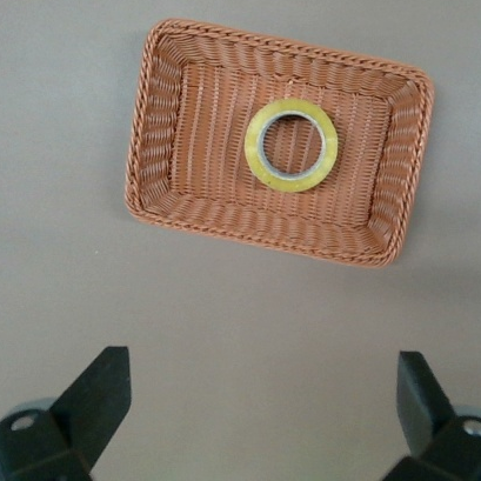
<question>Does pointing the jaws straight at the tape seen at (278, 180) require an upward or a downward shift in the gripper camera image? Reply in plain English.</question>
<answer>I'd say up.</answer>
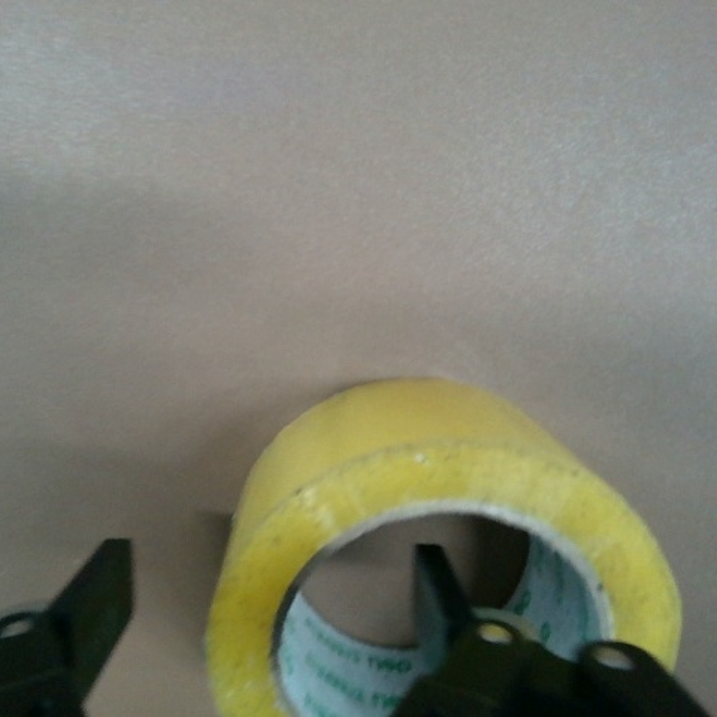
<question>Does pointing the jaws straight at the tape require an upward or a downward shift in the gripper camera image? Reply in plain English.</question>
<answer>I'd say up.</answer>
